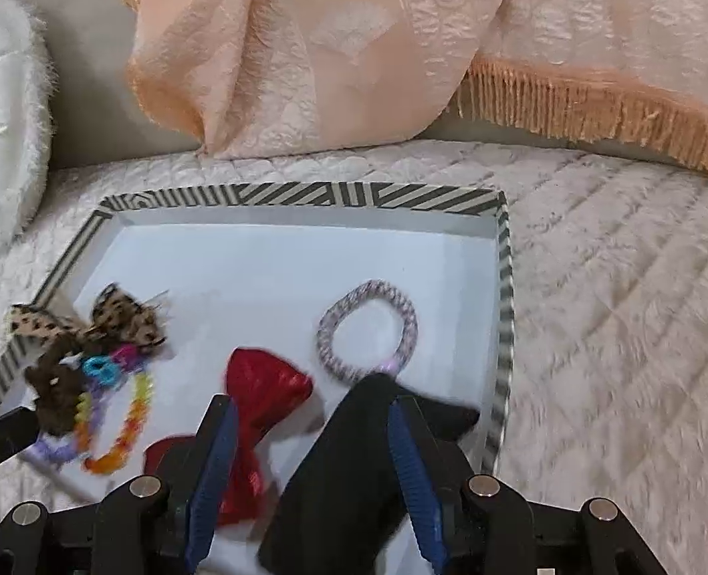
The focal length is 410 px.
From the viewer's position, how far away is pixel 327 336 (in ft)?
0.744

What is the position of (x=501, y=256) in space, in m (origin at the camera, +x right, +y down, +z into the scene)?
(0.080, -0.017, 0.214)

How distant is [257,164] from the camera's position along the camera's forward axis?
366 mm

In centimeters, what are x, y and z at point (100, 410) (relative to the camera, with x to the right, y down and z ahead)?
(-16.3, 8.0, 22.3)

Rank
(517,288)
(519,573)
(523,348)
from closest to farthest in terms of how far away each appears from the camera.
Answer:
(519,573) < (523,348) < (517,288)

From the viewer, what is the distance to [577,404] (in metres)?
0.181

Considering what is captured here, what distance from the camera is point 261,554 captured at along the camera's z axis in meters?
0.142

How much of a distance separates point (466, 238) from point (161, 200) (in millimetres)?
239

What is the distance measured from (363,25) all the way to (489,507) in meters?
0.304

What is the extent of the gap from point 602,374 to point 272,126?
1.063 ft

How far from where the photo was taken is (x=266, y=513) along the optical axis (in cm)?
17.3

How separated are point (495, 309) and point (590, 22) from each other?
0.210 meters

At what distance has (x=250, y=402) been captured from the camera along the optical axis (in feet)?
0.630

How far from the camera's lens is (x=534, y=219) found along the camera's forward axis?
26.0cm

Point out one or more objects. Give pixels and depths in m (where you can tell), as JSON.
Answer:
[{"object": "lilac hair tie", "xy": [370, 329]}, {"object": "striped-rim tray", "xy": [303, 196], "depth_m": 0.272}, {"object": "brown scrunchie", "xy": [122, 323], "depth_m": 0.232}, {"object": "rainbow bead bracelet", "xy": [139, 403]}, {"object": "red bow", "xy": [266, 383], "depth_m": 0.201}, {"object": "black pouch", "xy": [349, 490], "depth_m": 0.145}]

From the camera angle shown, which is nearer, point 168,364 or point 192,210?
point 168,364

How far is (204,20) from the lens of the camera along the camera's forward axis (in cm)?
27.4

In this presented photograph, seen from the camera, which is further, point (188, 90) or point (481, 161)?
point (188, 90)
